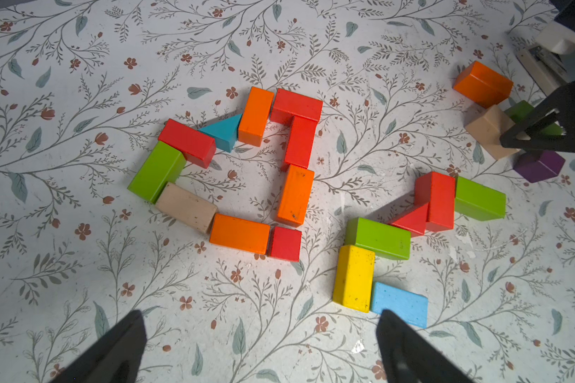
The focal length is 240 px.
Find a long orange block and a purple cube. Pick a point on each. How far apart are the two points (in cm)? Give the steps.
Long orange block: pixel (258, 105), depth ≈ 28.8 cm
Purple cube: pixel (539, 165), depth ≈ 30.4 cm
Gap across the image ≈ 36.5 cm
Depth gap = 30.4 - 28.8 = 1.6 cm
Straight-line distance = √(gap across the image² + depth gap²) = √(36.5² + 1.6²) = 36.5 cm
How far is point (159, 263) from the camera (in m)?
0.258
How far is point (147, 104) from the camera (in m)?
0.308
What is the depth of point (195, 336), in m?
0.242
